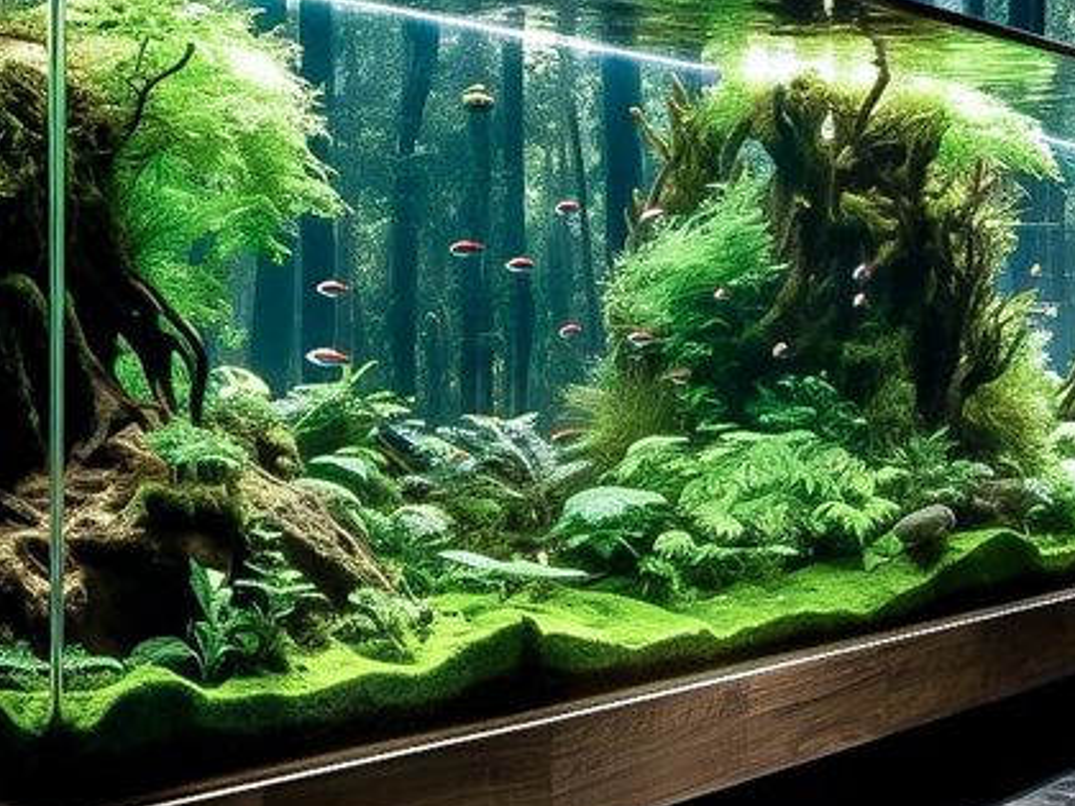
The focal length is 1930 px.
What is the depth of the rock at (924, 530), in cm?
548.0
